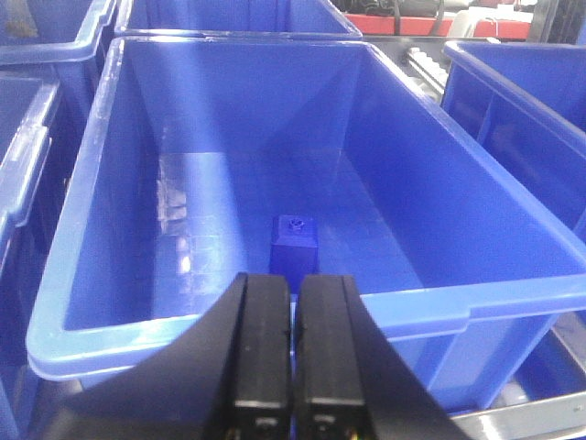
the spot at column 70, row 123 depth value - 508mm
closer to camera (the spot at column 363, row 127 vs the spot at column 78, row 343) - the spot at column 78, row 343
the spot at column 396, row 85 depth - 554mm
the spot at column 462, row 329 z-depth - 262mm
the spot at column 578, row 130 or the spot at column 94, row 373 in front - the spot at column 94, row 373
